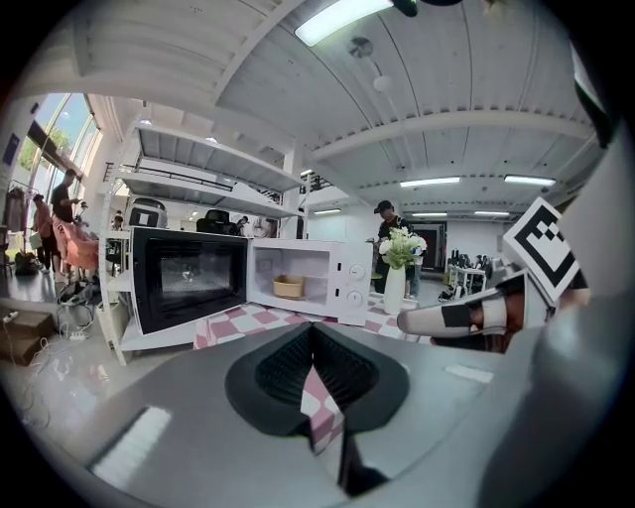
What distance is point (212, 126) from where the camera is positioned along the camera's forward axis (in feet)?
9.405

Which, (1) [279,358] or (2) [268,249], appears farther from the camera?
(2) [268,249]

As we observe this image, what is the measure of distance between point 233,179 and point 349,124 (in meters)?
1.877

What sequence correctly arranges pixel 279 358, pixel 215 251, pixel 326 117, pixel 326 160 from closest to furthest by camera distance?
pixel 279 358
pixel 215 251
pixel 326 117
pixel 326 160

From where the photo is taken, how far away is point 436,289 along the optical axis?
11.918 feet

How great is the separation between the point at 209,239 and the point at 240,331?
26.7cm

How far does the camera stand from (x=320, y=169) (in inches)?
113.49

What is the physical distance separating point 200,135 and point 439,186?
21.629 feet

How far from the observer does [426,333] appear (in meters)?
0.112

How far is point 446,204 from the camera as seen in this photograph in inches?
150.09

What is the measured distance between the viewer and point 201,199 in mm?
1288

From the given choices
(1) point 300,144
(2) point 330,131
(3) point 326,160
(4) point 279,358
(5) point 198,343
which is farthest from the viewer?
(3) point 326,160

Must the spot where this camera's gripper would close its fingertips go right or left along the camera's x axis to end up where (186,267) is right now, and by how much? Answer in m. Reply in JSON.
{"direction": "left", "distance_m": 0.338}

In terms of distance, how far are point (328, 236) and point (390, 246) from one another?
14.317 ft

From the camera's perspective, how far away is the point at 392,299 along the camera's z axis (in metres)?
0.515

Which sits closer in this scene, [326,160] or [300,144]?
[300,144]

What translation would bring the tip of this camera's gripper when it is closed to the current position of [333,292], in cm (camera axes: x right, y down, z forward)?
(5.4, 7.5, 33.5)

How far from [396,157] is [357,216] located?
88.31 inches

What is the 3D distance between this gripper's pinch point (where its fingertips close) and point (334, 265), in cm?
34.2

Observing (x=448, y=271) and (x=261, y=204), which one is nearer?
(x=261, y=204)

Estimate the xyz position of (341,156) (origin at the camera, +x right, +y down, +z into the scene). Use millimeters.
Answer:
(566, -1890, 2670)

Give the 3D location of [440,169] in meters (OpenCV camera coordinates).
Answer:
(2.714, -1.751, 2.392)

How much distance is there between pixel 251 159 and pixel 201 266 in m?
1.374

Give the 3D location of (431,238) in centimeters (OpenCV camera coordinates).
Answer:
(402.9, -40.9, 433.6)

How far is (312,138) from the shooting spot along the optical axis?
224.3 centimetres

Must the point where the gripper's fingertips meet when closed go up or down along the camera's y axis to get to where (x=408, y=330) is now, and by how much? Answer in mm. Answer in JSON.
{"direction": "down", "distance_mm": 28}

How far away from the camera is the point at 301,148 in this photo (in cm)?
233.4
